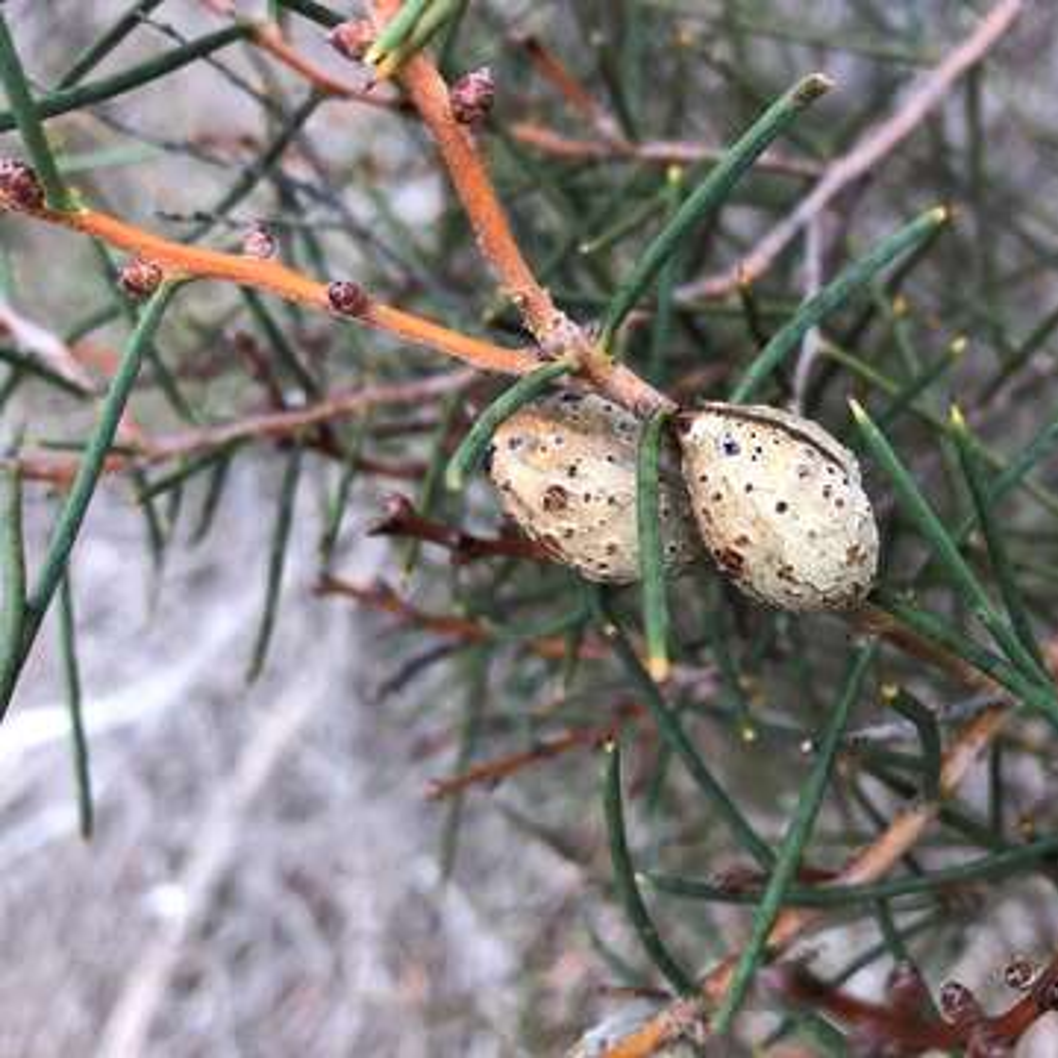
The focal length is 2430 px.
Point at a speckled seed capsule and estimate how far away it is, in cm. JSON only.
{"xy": [586, 486], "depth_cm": 25.6}
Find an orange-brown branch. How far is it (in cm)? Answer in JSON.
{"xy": [286, 286], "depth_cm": 25.3}
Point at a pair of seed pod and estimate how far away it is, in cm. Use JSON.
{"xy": [706, 501], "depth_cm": 25.4}
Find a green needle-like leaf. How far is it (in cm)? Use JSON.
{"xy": [794, 839], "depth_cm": 28.1}
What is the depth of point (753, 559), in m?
0.255
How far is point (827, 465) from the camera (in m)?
0.256
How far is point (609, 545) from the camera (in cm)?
25.7
